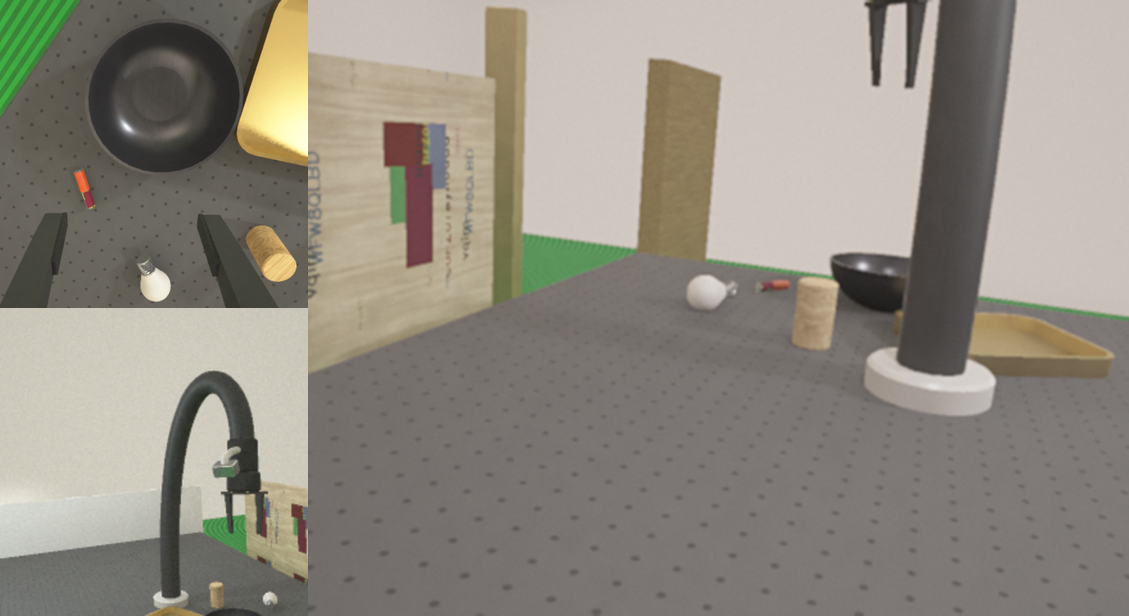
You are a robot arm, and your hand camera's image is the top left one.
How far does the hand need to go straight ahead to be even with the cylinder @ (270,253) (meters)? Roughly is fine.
0.15m
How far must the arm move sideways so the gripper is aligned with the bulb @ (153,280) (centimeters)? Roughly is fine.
right 3cm
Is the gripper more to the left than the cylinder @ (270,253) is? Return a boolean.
true
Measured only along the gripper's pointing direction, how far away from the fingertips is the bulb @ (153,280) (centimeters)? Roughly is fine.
17cm
